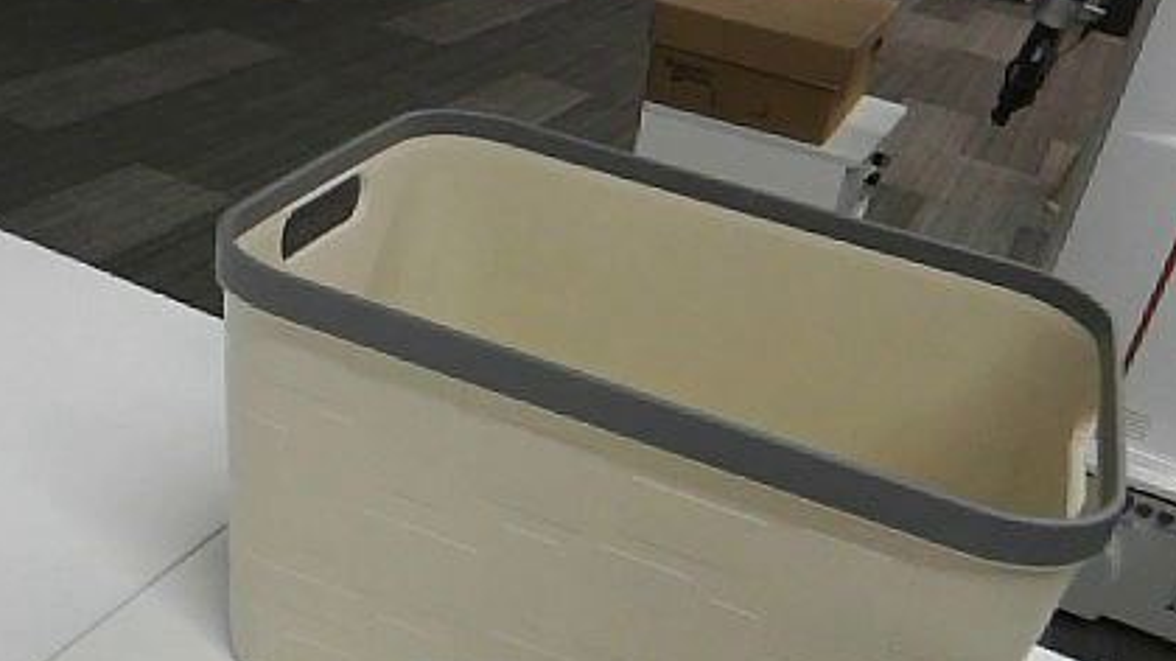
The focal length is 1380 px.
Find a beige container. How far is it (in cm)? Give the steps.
Location: (592, 418)
Edge pixels: (229, 302), (1033, 634)
Apparent size = sqrt((1033 - 229)^2 + (634 - 302)^2) = 870 px
True size ≈ 32.1 cm
Depth = focal length * true size / apparent size = 1380 * 32.1 / 870 = 50.9 cm
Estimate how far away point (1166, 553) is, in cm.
202.7
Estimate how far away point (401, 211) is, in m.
0.710
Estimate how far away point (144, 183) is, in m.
2.848
